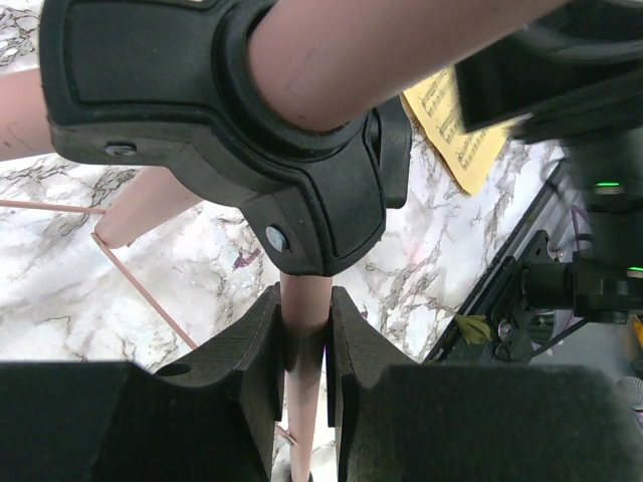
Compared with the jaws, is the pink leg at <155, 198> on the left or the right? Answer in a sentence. Horizontally, the pink leg at <155, 198> is offset from the gripper to the left.
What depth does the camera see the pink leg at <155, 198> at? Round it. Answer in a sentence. Seen from the camera, the pink leg at <155, 198> lies at a depth of 5 in.
